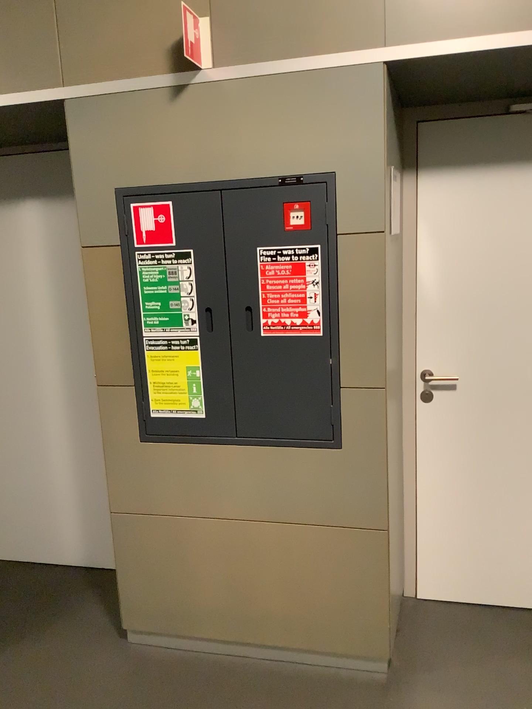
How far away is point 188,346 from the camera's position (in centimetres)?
206

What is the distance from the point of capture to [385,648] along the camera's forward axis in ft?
7.03

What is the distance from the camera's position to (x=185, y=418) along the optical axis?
2.13 meters

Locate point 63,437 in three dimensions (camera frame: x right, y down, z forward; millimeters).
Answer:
(-968, 438, 2836)

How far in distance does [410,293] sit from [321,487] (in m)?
0.85

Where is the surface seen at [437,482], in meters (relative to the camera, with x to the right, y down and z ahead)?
(0.72, 0.57, 2.46)

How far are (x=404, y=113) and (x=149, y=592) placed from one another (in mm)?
2087

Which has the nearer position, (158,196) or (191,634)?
(158,196)

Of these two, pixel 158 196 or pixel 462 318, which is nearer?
pixel 158 196

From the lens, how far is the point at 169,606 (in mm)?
2309

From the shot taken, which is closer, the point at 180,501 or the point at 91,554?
the point at 180,501

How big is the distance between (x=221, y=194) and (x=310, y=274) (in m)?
0.39

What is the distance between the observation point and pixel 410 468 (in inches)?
98.2

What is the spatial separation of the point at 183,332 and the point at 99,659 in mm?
1328

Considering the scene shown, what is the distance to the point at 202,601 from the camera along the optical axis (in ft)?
7.44

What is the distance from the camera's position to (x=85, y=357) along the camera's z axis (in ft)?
9.02

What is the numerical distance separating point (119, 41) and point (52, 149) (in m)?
0.77

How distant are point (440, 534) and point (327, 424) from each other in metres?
0.91

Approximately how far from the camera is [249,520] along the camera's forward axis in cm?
215

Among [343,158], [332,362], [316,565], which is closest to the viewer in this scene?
[343,158]

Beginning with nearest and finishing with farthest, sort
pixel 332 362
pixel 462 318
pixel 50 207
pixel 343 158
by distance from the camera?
pixel 343 158, pixel 332 362, pixel 462 318, pixel 50 207

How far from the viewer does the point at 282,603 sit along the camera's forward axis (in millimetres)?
2189

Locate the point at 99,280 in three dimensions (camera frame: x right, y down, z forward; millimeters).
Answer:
(-572, -232, 2039)
